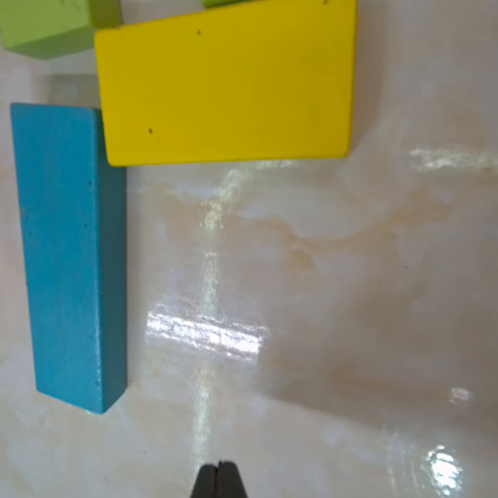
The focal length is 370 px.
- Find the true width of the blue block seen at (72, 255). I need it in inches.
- I'd estimate 1.3 inches.
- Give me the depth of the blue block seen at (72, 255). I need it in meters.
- Depth: 0.112 meters.
